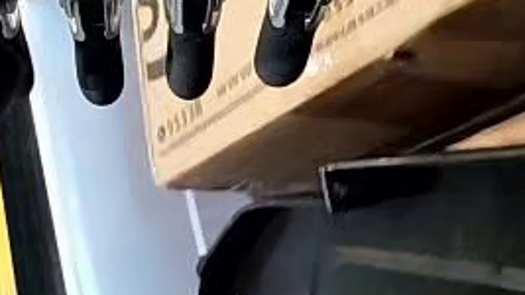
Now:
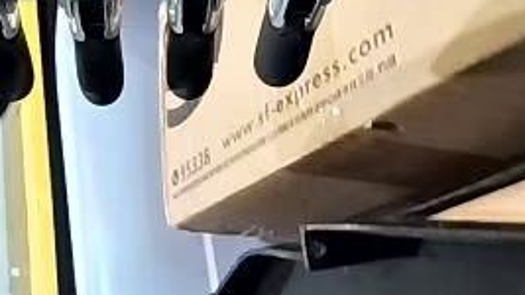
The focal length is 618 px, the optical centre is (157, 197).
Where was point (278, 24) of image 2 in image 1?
on the gripper
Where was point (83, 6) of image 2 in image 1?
on the gripper
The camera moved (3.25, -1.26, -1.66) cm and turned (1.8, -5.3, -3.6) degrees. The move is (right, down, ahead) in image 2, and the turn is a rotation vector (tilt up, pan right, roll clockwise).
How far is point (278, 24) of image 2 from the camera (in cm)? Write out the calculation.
Same point in image 1: it moves with the camera, so can't triangulate
Estimated depth ≈ 15.2 cm
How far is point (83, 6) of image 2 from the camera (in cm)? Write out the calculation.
Same point in image 1: it moves with the camera, so can't triangulate
Estimated depth ≈ 14.9 cm
